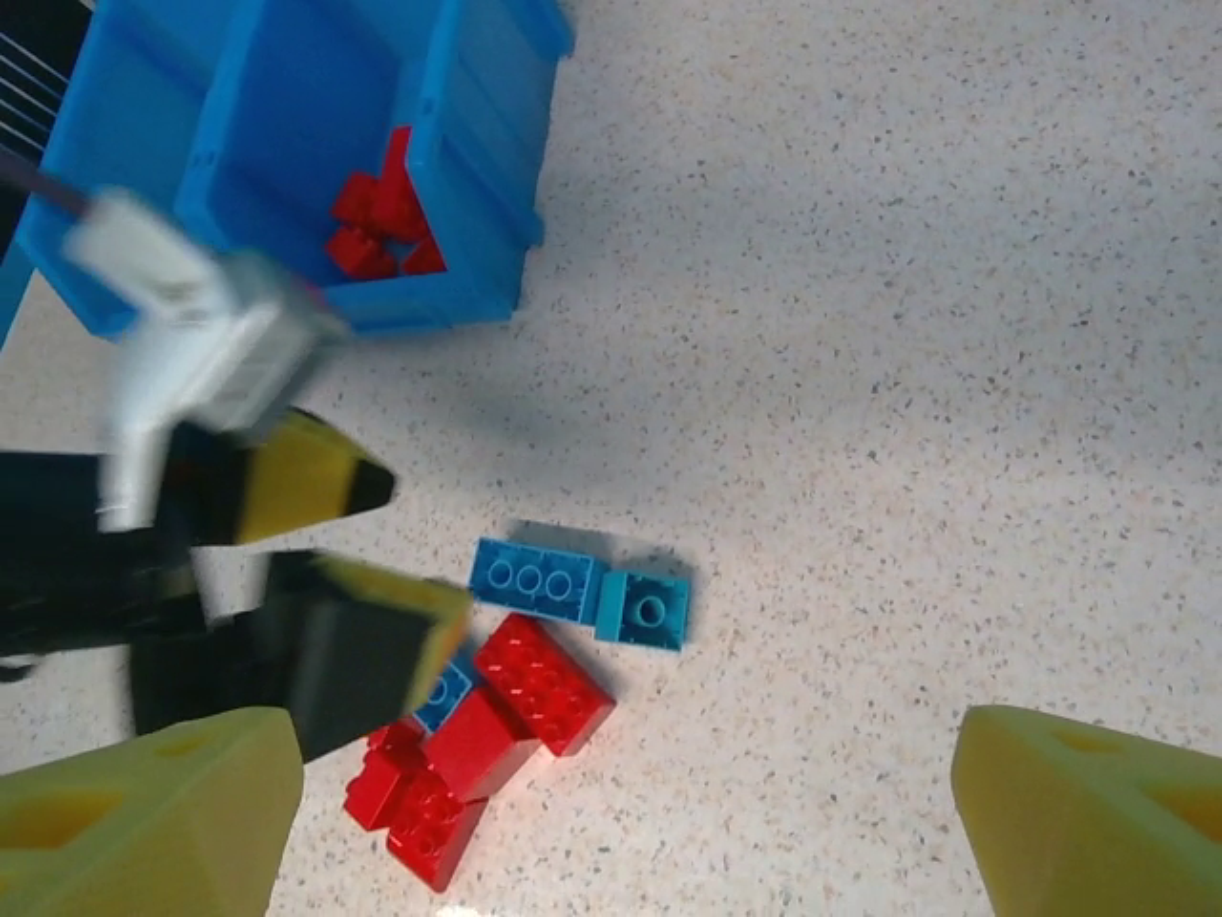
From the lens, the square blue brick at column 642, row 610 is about 13.3 inches away.
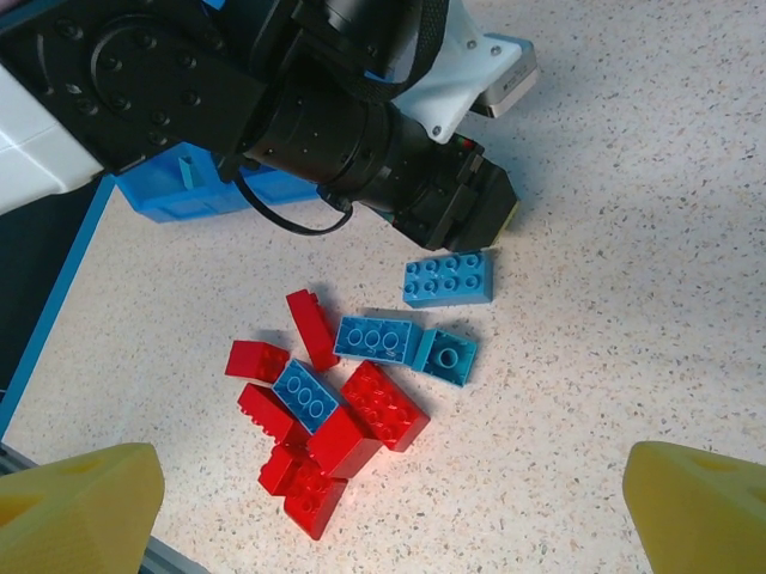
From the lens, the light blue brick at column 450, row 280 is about 13.2 inches away.
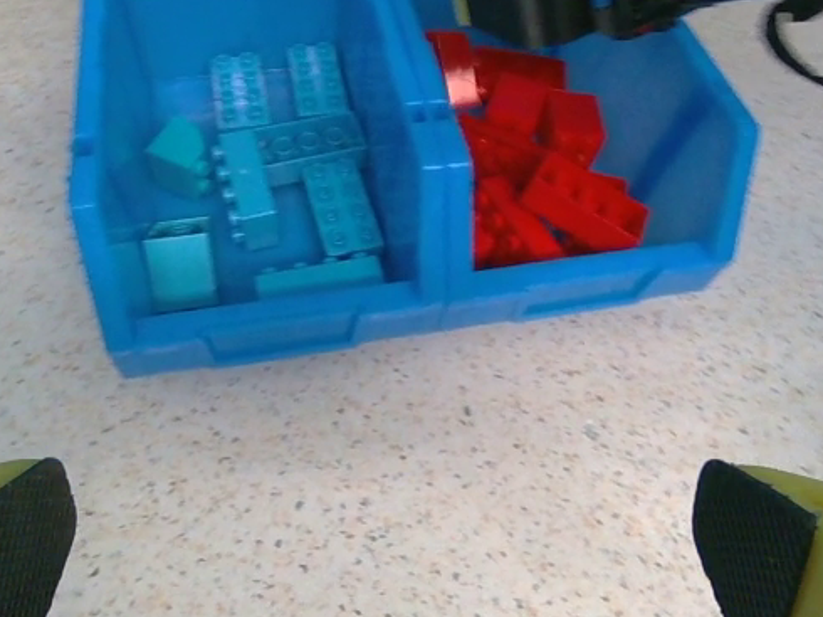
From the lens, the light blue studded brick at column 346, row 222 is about 14.3 inches away.
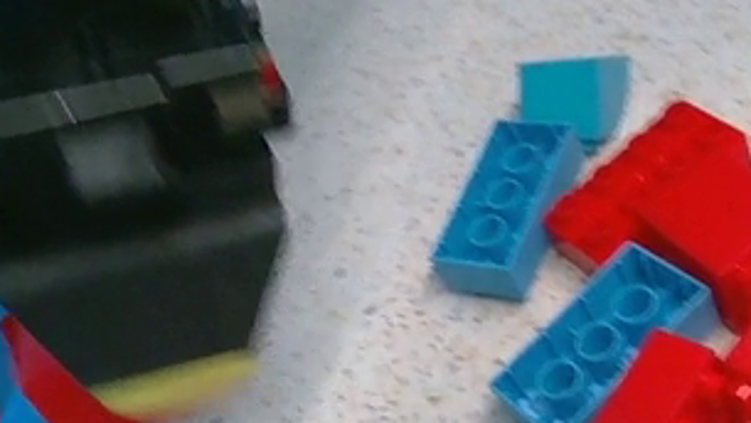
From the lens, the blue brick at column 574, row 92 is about 13.5 inches away.
